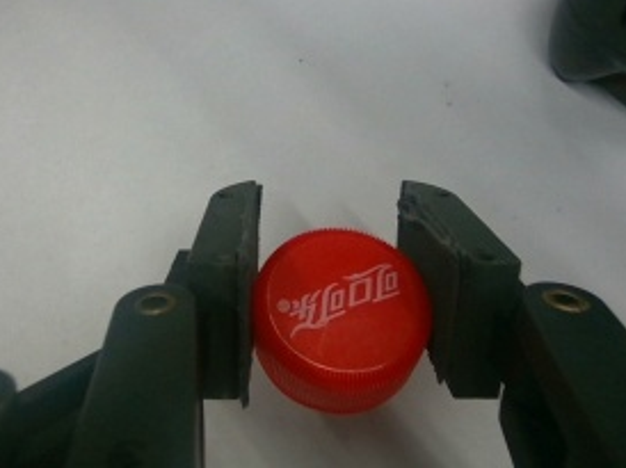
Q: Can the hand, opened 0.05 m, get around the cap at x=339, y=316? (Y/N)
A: Y
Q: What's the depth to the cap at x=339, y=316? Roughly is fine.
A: 8 cm
